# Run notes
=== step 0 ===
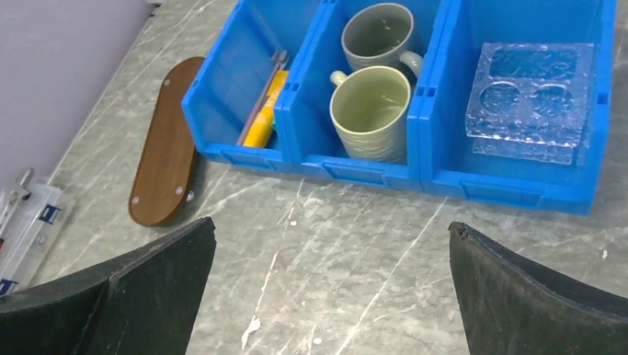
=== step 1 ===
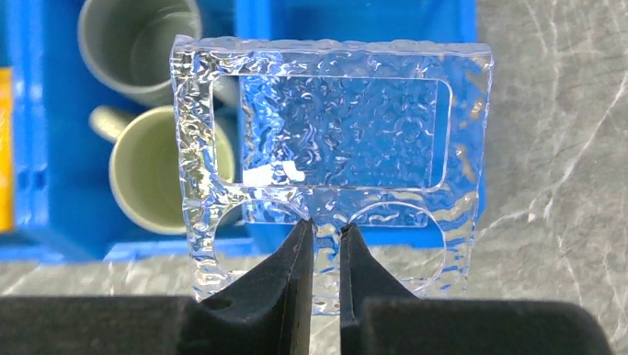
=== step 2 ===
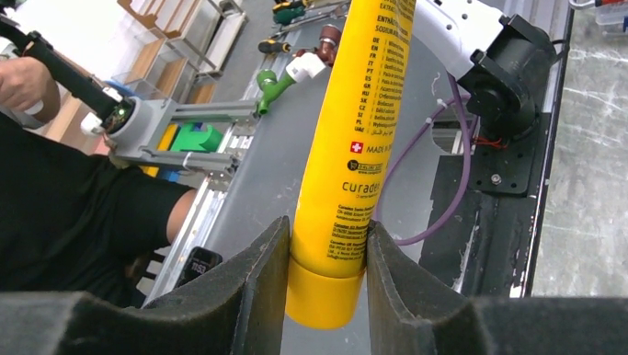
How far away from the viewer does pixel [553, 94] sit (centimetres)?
48.0

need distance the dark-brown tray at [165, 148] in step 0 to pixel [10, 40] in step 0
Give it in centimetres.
38.1

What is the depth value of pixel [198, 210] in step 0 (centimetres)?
57.1

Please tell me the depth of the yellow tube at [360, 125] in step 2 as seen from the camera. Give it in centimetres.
11.9

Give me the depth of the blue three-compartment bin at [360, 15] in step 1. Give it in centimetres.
36.8

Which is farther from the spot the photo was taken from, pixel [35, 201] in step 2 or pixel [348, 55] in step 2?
pixel [35, 201] in step 2

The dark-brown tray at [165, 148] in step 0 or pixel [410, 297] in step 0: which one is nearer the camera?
pixel [410, 297] in step 0

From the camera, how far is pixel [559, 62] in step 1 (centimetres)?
36.5

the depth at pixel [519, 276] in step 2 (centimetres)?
40.7

